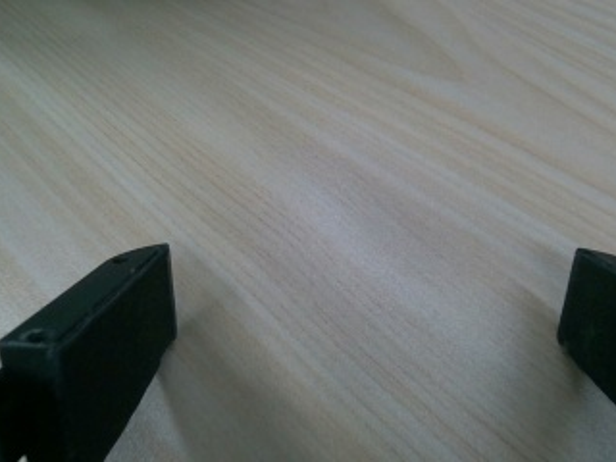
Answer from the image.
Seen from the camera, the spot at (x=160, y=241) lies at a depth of 0.111 meters.
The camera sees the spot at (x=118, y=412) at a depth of 0.065 meters.
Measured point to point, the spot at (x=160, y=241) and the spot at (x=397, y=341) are 0.065 meters apart.
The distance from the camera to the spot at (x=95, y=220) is 0.115 meters.
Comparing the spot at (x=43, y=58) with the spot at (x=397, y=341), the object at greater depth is the spot at (x=43, y=58).
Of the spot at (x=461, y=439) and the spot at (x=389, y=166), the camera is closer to the spot at (x=461, y=439).
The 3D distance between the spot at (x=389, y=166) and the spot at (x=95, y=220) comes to 0.082 meters.
